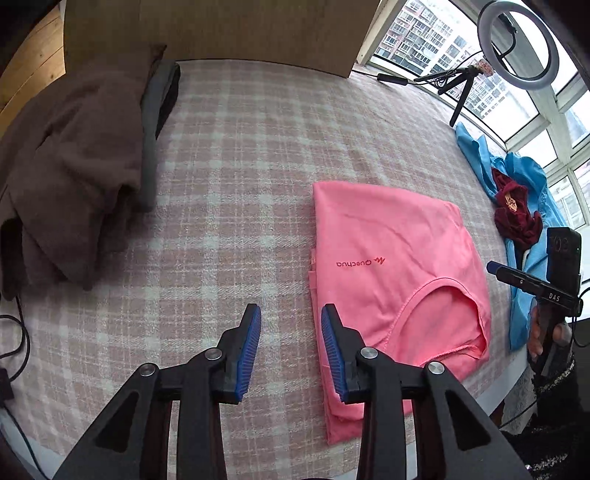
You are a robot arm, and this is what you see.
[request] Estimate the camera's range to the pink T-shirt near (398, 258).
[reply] 0.175 m
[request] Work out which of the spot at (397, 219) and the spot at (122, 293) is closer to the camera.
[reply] The spot at (122, 293)
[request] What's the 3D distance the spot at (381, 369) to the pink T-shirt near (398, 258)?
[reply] 0.127 m
